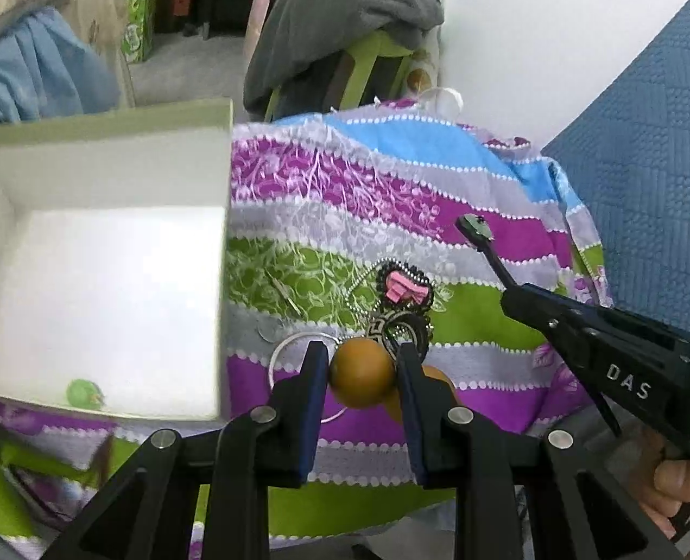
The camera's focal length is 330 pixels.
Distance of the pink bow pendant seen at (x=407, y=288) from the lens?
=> The depth is 10.8 inches.
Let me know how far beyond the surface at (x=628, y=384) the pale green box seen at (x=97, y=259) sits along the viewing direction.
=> Roughly 5.5 inches farther from the camera.
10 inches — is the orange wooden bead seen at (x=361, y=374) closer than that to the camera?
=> yes
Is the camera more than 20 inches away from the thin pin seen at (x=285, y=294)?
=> no
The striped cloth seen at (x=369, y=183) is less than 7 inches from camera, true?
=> no
